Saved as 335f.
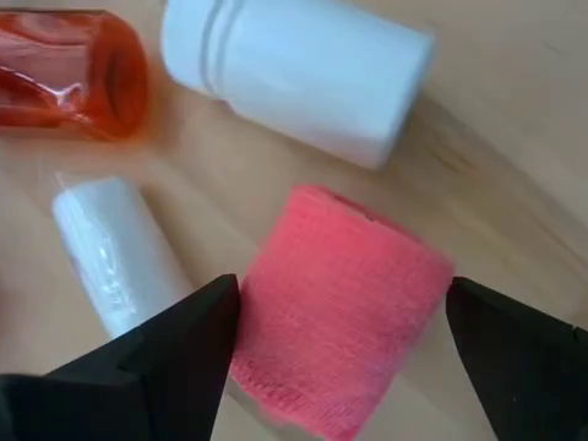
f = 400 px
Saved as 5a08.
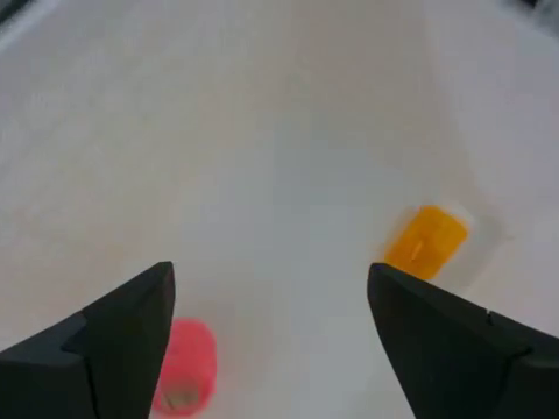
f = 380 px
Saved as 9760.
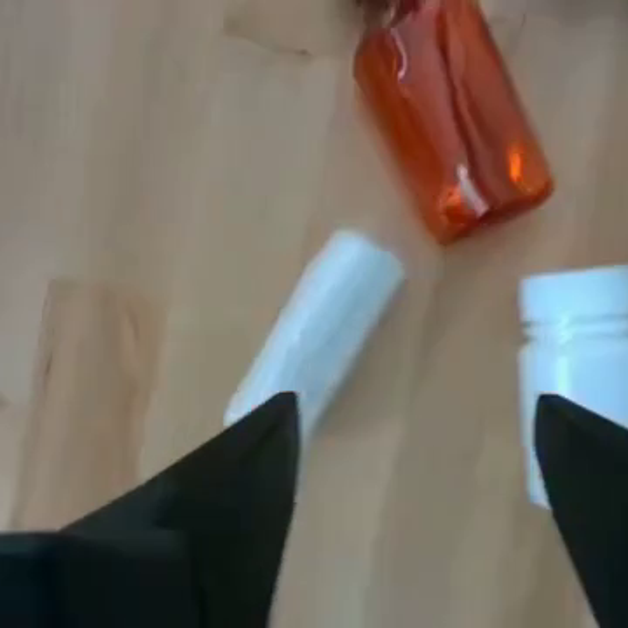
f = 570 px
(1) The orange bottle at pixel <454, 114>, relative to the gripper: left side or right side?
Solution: Right
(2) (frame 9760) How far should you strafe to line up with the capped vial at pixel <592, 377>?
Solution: 2.6 inches right
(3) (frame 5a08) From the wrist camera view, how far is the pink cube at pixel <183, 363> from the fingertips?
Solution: 9.9 inches
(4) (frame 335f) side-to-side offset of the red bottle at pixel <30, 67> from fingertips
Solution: 4.4 inches left
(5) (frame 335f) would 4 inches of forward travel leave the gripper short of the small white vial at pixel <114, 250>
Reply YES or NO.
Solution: NO
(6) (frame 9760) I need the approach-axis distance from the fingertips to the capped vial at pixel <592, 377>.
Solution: 3.0 inches
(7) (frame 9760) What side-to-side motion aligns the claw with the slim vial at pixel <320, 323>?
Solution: 1.1 inches left
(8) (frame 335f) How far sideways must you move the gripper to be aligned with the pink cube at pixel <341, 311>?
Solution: 0.1 inches left
